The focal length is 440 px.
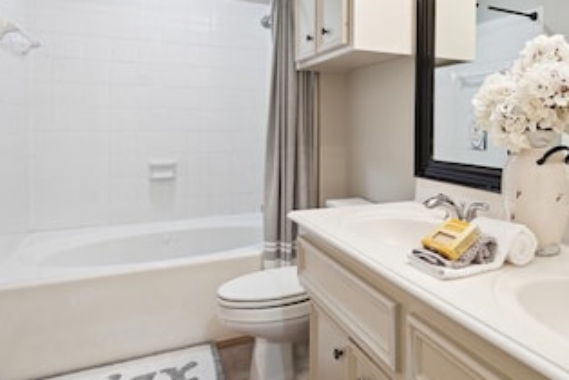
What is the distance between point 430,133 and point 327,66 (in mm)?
802

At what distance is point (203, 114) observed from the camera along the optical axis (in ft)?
10.8

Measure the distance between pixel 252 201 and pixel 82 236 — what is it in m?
1.06

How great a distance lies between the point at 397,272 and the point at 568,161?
1.58ft

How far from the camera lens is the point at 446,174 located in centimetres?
148

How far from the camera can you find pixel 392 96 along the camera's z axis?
1.90 metres

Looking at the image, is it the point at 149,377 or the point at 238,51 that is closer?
the point at 149,377

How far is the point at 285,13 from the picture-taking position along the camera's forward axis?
7.77 feet

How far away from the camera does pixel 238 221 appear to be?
3290 millimetres

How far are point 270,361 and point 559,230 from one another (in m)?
1.44

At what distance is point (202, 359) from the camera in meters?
2.35

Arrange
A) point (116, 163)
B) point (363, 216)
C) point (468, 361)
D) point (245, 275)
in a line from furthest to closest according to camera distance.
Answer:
point (116, 163), point (245, 275), point (363, 216), point (468, 361)

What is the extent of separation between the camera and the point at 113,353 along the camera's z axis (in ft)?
7.84

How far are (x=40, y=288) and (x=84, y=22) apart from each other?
170 centimetres

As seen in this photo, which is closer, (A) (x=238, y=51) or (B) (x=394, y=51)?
(B) (x=394, y=51)

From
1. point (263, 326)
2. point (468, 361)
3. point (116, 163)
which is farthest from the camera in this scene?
point (116, 163)

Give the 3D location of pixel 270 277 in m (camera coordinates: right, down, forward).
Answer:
(-0.03, 0.40, 2.16)

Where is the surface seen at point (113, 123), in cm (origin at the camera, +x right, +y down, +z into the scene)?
(-105, -46, 315)

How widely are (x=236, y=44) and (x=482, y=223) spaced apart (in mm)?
2717

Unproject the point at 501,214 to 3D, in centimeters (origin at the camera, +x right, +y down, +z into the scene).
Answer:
(66, 8, 122)

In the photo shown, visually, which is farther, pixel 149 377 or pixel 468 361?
pixel 149 377

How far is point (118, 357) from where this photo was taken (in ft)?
7.86

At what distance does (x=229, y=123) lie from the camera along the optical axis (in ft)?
11.0
